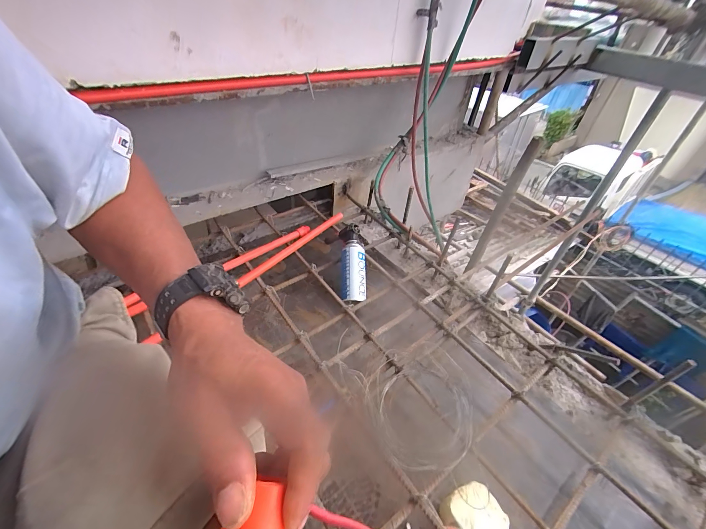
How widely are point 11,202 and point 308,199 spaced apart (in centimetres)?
98.5

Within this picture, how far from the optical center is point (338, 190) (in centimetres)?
114.3

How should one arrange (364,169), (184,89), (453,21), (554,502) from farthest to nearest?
(364,169)
(453,21)
(184,89)
(554,502)

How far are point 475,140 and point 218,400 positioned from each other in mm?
1555

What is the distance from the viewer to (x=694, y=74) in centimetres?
137.6

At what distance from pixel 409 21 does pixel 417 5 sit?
0.062 m

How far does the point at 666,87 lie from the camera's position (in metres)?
1.480

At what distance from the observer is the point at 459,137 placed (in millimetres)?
1481

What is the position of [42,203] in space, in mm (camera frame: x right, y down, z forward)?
(-218, -43, 221)

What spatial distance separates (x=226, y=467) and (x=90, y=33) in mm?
723

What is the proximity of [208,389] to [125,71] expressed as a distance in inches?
27.32

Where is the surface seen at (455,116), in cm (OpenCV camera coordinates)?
(47.5, -68.8, 146.0)

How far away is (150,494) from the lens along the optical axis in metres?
0.208

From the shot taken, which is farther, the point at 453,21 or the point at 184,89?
the point at 453,21

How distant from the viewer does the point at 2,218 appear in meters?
0.189

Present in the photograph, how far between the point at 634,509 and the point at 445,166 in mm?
1333

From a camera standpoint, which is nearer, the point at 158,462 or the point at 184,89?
the point at 158,462

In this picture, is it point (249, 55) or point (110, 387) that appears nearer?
point (110, 387)

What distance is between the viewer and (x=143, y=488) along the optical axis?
21.1 cm

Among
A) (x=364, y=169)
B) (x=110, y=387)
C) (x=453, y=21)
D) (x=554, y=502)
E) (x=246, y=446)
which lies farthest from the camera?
(x=364, y=169)

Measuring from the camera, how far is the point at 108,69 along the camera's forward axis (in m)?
0.581

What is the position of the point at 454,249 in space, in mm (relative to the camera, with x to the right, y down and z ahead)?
(910, -134, 2832)

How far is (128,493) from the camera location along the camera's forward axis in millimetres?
208
